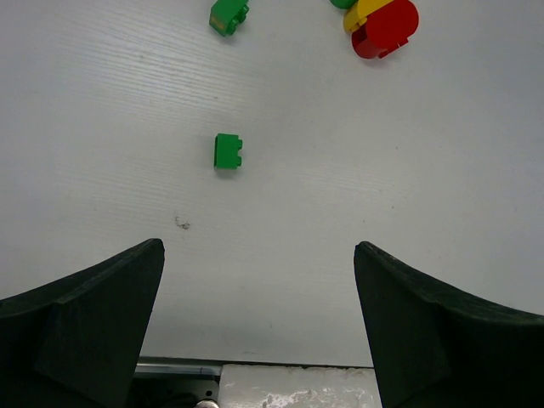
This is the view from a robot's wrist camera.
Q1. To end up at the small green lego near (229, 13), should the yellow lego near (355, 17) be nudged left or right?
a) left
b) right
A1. a)

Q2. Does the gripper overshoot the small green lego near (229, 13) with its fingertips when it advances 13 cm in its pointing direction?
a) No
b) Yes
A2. a)

